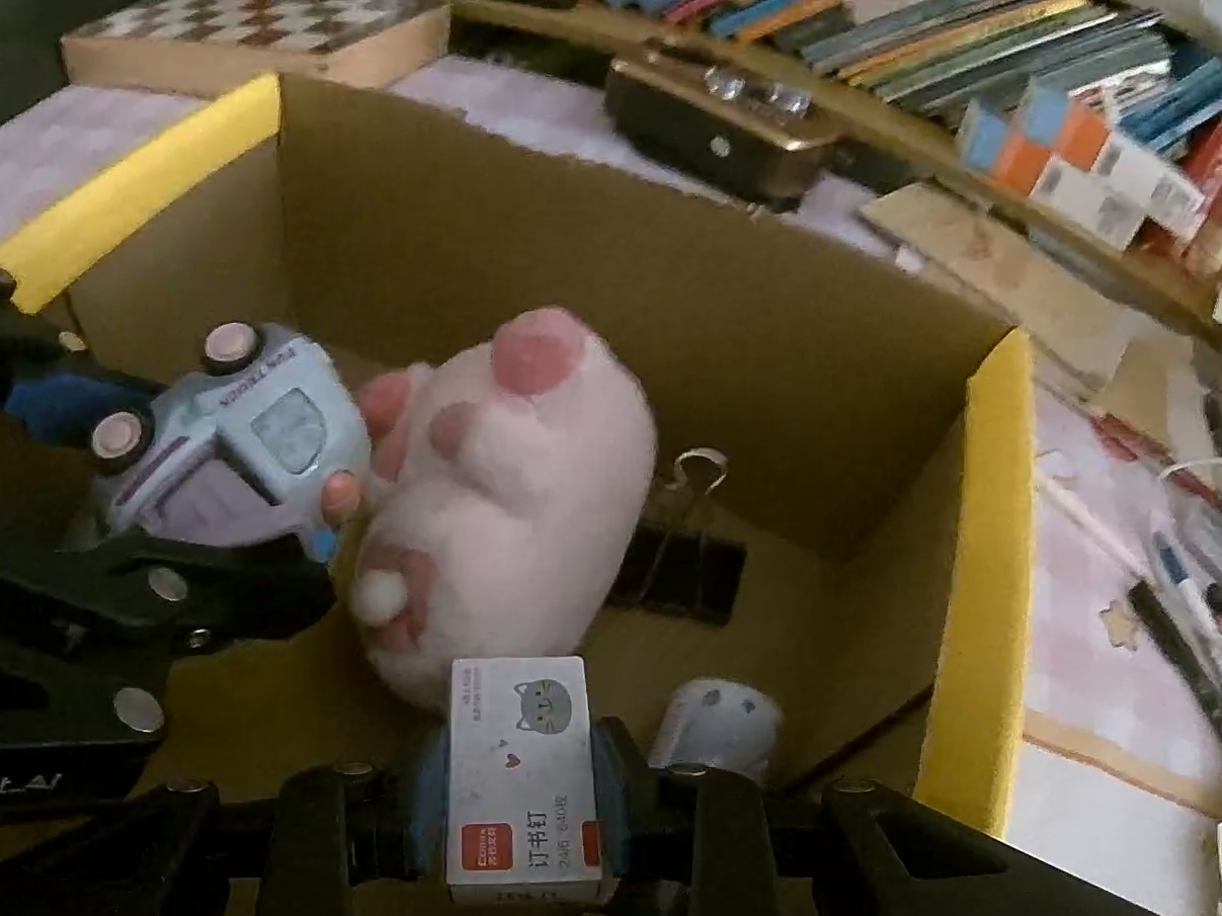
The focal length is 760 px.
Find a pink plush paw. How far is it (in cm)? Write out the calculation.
Location: (540, 345)
Edges: (493, 352), (584, 352)
Span in pixels = 584 − 493 = 91 px
True span ≈ 2.2 cm
Distance = focal length × true span ÷ span in pixels = 760 × 2.2 ÷ 91 = 18.4 cm
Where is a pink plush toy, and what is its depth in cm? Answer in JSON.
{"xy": [511, 473], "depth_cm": 17.5}
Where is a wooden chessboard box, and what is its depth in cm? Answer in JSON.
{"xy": [202, 38], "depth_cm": 38.7}
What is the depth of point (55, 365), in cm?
12.6
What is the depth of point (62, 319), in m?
0.17
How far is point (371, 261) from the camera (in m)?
0.24
